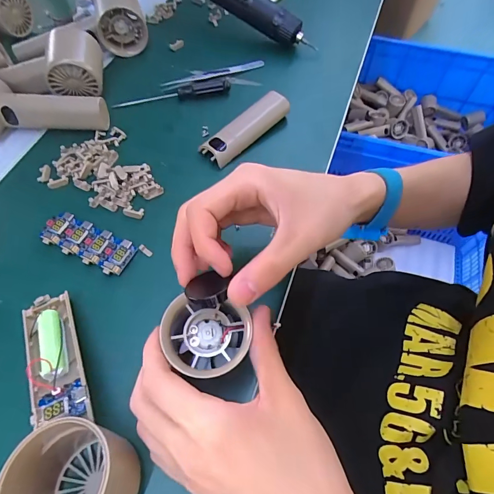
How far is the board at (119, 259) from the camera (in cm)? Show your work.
Edge pixels: (129, 241), (107, 274)
True size parallel to the image plane ≈ 3.4 cm
Apparent size = √((129 − 107)² + (274 − 241)²) = 40 px
Focal length ≈ 340 px
Distance = focal length × true size ÷ apparent size = 340 × 3.4 ÷ 40 = 28.9 cm
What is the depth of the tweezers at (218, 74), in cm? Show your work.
Edge pixels: (160, 85), (264, 63)
True size parallel to the image plane ≈ 13.0 cm
Apparent size = √((264 − 160)² + (85 − 63)²) = 106 px
Distance = focal length × true size ÷ apparent size = 340 × 13.0 ÷ 106 = 41.7 cm
